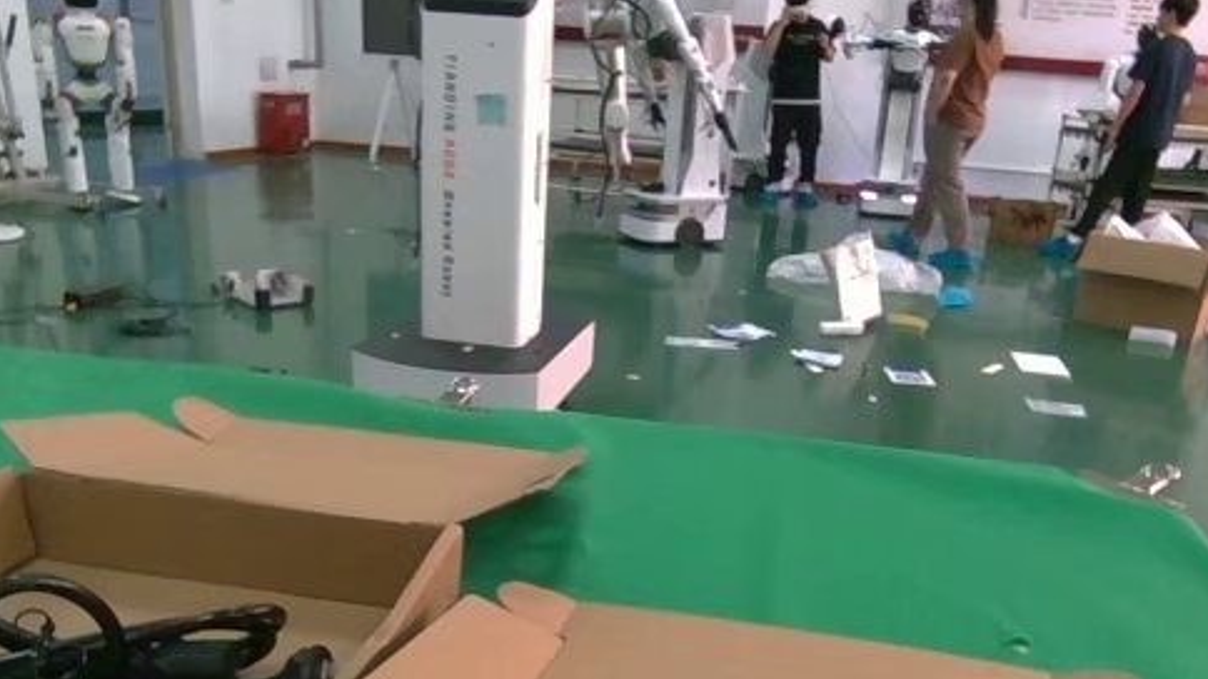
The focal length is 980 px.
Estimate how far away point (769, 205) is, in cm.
641.6
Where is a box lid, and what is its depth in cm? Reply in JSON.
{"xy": [81, 445], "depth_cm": 56.8}
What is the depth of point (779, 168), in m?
6.297
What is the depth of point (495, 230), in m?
2.547
